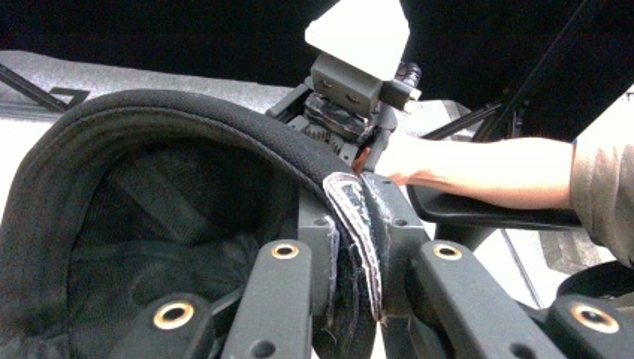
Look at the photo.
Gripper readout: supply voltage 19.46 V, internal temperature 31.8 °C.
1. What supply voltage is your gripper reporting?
19.46 V
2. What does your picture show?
It shows a black fabric cap with its edge between grey gripper fingers, while a person's arm reaches toward another mechanical device behind it.
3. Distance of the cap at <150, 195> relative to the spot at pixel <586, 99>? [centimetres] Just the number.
159.2
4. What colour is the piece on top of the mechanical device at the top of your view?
It is white.
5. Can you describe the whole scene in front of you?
A black cap with its hollow inside showing fills the left and middle of the view, and its frayed-looking edge is between my grey gripper fingers. Behind it is a dark mechanical device with a white top, and a person's arm reaches in from the right. The background is a pale surface with a very dark area above it.
